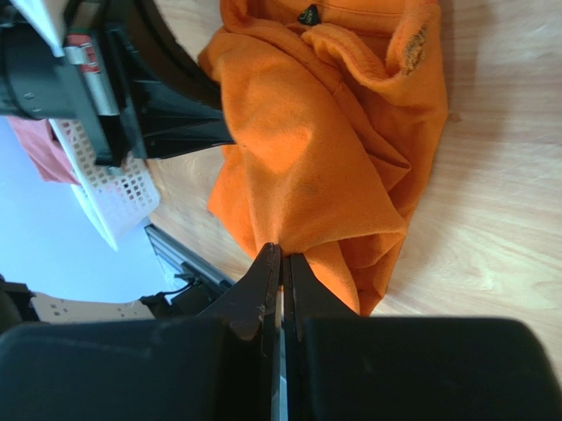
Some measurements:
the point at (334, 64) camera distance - 19.9 cm
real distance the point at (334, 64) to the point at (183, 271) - 63.8 cm
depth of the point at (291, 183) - 15.7 cm
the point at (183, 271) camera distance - 76.1 cm
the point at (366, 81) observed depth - 17.2 cm
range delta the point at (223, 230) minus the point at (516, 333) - 46.6 cm
